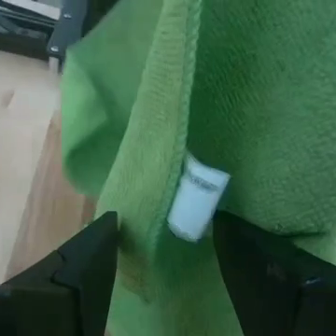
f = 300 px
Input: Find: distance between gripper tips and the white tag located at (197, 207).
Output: roughly 0.025m
